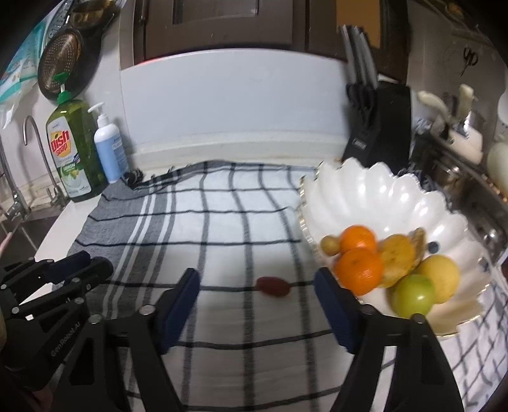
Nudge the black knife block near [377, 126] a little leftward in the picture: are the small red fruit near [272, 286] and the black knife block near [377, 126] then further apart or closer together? closer together
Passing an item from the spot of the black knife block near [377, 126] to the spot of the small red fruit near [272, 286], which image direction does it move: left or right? left
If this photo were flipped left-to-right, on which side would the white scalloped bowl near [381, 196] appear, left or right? left
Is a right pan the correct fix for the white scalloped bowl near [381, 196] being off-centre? yes
